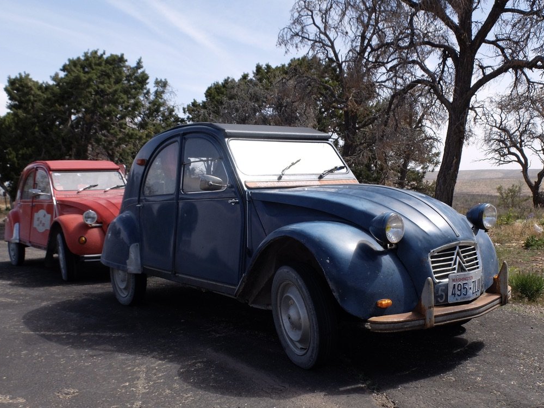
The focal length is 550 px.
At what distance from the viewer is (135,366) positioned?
4167 millimetres

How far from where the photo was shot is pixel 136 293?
20.2 feet

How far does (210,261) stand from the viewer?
16.0 feet

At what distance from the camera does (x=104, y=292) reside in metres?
7.28

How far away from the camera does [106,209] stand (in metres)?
8.10

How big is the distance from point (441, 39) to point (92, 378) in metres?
13.0

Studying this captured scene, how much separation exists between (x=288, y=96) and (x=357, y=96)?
2.63 m

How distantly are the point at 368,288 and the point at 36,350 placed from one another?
117 inches

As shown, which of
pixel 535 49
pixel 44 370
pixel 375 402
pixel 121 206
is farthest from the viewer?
pixel 535 49

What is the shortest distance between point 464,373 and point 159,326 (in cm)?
289

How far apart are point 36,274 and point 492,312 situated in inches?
275

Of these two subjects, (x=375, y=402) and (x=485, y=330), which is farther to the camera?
(x=485, y=330)

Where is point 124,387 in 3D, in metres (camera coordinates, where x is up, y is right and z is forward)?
(-1.27, -1.02, 3.76)

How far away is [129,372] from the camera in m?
4.04

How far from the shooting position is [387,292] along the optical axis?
3.58 metres

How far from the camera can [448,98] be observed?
14597 millimetres

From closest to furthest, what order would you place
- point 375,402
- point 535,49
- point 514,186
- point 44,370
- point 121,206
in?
point 375,402
point 44,370
point 121,206
point 535,49
point 514,186

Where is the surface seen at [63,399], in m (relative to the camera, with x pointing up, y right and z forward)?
(-1.29, -1.37, 3.59)

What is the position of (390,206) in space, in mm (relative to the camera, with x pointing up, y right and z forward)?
(-16, 885, 4090)

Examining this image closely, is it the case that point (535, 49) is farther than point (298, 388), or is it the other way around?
point (535, 49)

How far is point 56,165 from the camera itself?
9249mm

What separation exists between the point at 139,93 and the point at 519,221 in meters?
16.1

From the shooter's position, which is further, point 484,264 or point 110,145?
point 110,145
